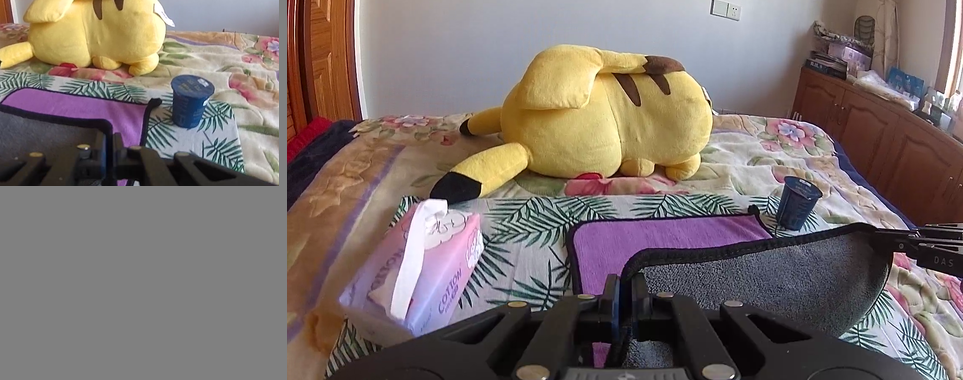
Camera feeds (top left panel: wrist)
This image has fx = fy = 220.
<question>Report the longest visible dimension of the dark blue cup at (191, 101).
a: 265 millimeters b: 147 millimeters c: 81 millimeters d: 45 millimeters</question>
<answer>c</answer>
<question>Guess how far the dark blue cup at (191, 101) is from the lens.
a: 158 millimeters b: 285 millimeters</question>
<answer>b</answer>
